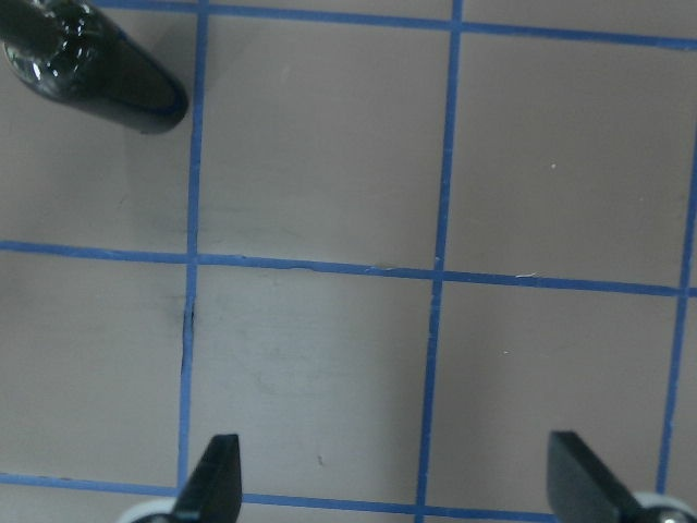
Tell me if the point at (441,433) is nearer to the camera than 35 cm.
No
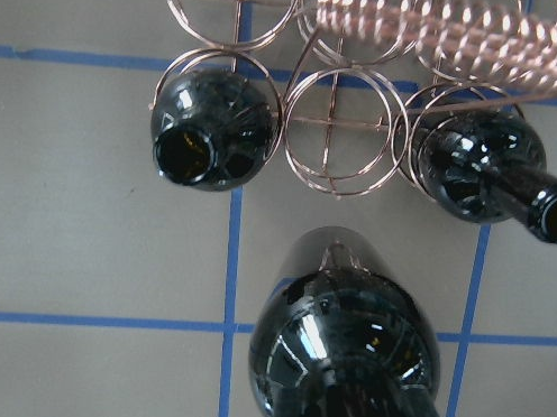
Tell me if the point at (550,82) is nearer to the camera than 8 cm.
No
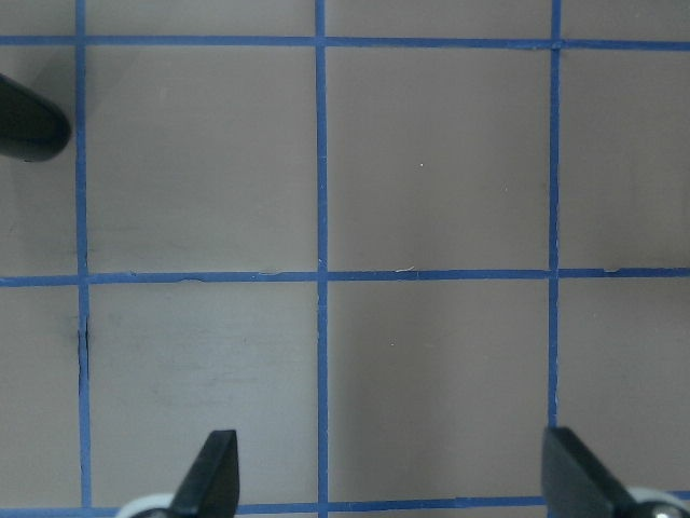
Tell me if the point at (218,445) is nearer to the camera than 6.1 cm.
No
